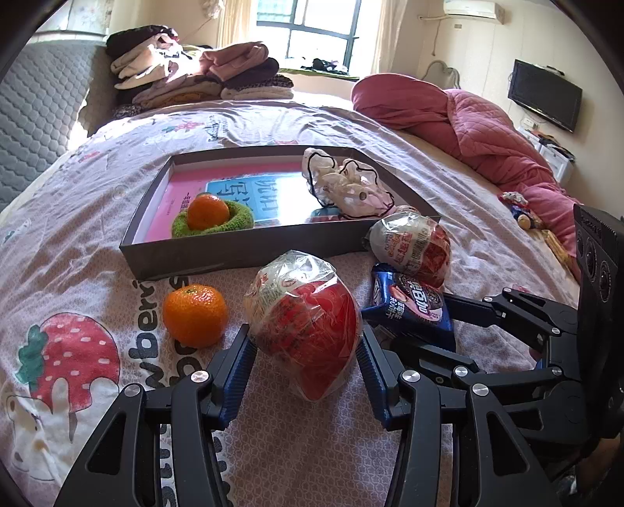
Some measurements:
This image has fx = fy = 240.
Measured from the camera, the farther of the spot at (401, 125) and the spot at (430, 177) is the spot at (401, 125).
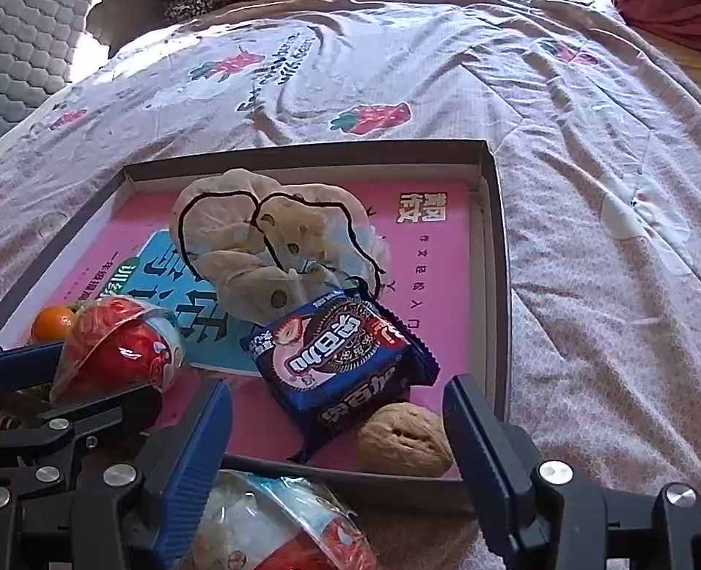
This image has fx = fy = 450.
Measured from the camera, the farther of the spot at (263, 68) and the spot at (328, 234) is the spot at (263, 68).
